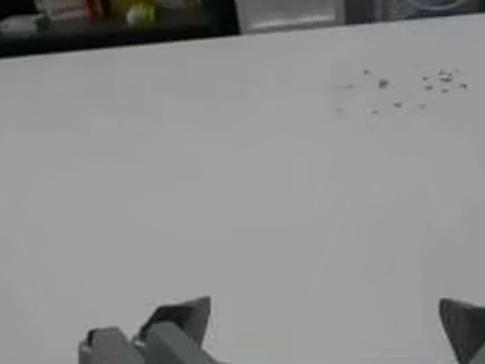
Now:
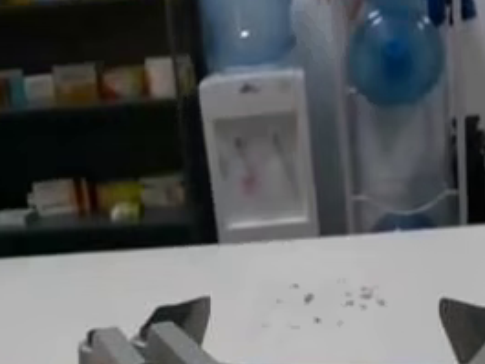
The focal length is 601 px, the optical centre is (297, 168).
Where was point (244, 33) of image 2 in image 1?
out of view
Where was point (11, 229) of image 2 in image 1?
[24, 35]
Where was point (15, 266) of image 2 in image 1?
[54, 61]
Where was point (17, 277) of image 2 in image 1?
[59, 71]
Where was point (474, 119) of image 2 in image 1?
out of view
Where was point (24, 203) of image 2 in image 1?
[33, 8]
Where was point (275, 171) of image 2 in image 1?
out of view
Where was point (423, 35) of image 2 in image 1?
out of view
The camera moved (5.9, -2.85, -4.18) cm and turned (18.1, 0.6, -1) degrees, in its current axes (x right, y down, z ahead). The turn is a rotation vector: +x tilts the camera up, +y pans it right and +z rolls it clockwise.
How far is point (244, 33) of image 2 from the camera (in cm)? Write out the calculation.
In image 1: out of view, so can't triangulate
Estimated depth ≈ 171.6 cm
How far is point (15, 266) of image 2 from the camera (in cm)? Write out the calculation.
In image 1: (54, 61)
Lens distortion: small
Corrected for the turn = (54, 61) rotated by (-18.1, -0.6, 1) degrees = (49, 248)
Shift in x = 49 − 15 = 34 px
Pixels from centre = 49 − 297 = -248 px
Depth = (focal length × move right − pixels from centre × move ahead) / shift = (601 × 5.9 − (-248) × (-4.18)) / 34 = (3545.9 − 1036.64) / 34 = 2509.26 / 34 = 73.8 cm
